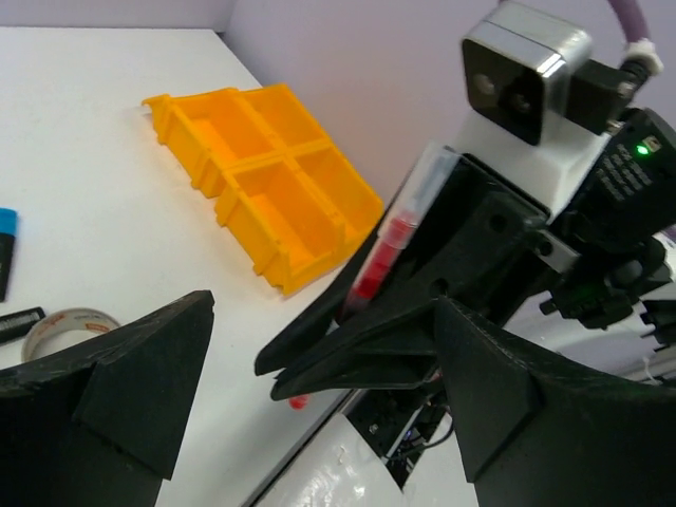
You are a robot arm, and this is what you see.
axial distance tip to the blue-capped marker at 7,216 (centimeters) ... 22.4
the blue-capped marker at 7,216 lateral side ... left
